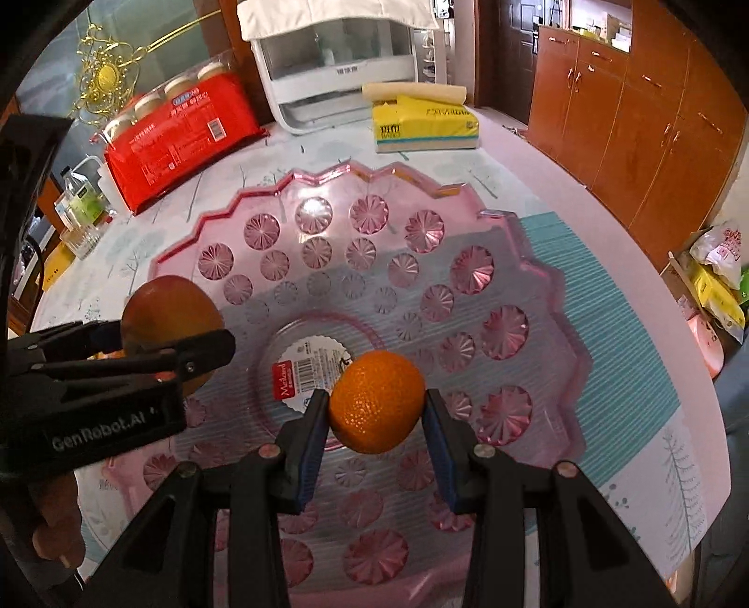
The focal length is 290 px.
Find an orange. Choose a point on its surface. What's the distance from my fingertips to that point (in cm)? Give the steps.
Where the fingertips would meet: at (377, 400), depth ≈ 12.9 cm
Orange: at (378, 395), depth ≈ 10.2 cm
Ahead = object depth − fingertip depth = 10.2 − 12.9 = -2.7 cm
Right of the fingertips ≈ 0.0 cm
Down from the fingertips ≈ -0.9 cm
Straight-line distance = √(ahead² + right² + down²) = √((-2.7)² + 0.0² + (-0.9)²) = 2.8 cm
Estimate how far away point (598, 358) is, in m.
0.16
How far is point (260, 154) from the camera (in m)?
0.38
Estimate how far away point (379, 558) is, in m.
0.09
